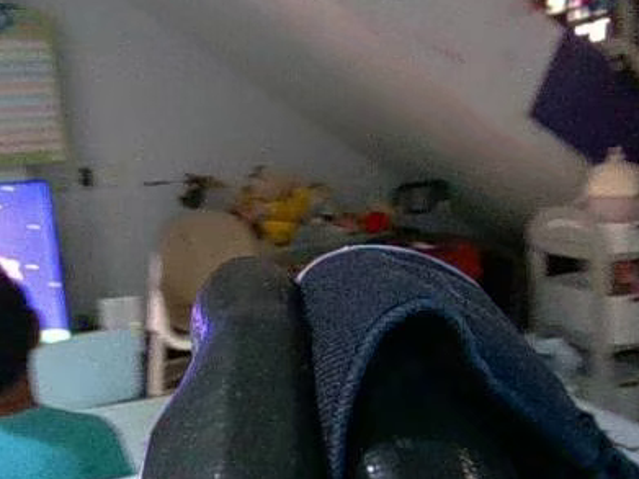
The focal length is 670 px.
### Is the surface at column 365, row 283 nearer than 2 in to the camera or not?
no

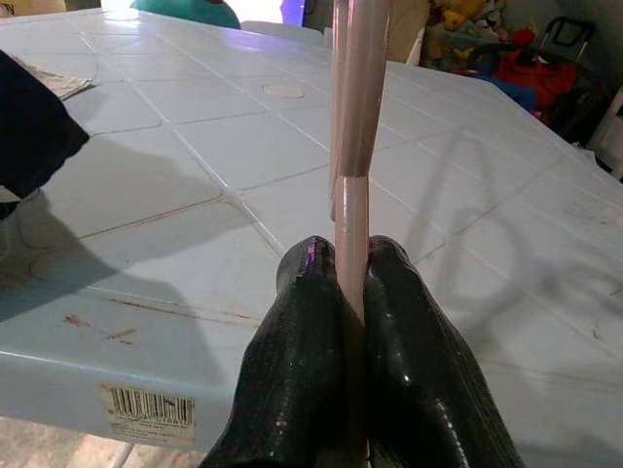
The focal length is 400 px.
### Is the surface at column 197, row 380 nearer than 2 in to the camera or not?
no

